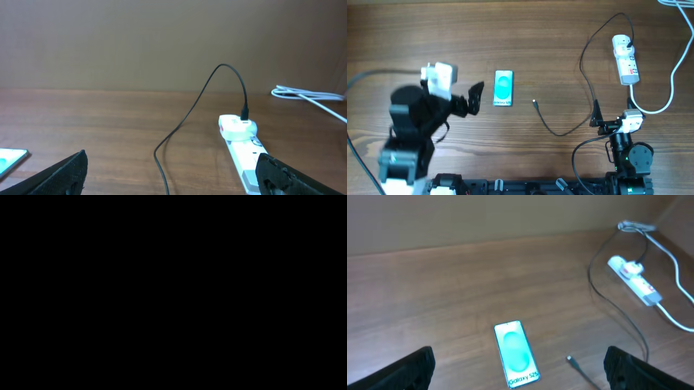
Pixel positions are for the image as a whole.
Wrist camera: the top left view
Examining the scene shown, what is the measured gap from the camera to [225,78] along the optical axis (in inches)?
23.86

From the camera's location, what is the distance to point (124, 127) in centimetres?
44.1

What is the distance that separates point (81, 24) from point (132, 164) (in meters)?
0.473

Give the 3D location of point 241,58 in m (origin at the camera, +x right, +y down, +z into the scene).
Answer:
(0.228, -0.127, 0.572)

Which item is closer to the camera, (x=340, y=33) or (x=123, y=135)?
(x=123, y=135)

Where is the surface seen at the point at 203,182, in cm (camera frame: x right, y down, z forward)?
(5.3, 14.4, 29.5)

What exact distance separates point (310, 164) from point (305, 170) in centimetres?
2.5

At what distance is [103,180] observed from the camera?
0.982 feet

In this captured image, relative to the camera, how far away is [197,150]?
364 millimetres

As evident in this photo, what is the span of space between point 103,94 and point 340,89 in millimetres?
809

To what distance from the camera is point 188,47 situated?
56.7 centimetres

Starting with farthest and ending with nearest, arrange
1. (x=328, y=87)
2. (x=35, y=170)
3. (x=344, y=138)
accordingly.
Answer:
(x=328, y=87) > (x=344, y=138) > (x=35, y=170)

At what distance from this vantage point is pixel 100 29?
55.8cm

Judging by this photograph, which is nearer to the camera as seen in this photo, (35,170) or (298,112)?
(35,170)

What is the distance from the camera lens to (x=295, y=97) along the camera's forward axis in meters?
0.574

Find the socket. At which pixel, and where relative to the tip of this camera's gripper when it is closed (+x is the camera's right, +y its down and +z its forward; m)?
[242,147], offset (0.136, 0.062, 0.241)

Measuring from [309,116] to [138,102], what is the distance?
1.626 feet

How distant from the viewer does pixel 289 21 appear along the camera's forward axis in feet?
1.688
